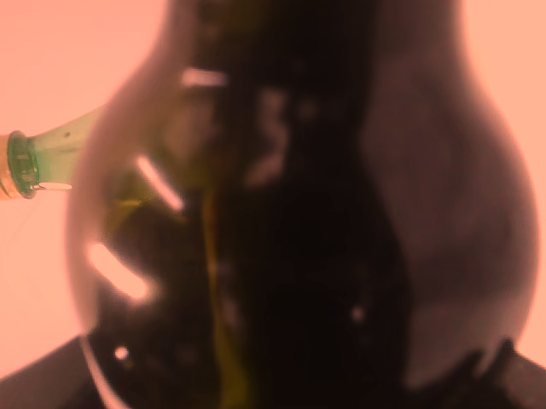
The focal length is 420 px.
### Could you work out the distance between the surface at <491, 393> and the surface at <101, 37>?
32.7 centimetres.

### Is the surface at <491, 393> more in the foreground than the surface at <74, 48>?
Yep.

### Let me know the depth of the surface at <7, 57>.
31.0 centimetres.

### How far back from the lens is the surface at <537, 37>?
18.8 centimetres.

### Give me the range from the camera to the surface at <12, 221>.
32.0 centimetres.

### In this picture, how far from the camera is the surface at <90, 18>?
30.8 centimetres.

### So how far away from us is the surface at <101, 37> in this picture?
31.1 centimetres.

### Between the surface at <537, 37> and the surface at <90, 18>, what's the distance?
28.4 centimetres.

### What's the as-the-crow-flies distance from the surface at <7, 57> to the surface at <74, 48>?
4.9 centimetres.

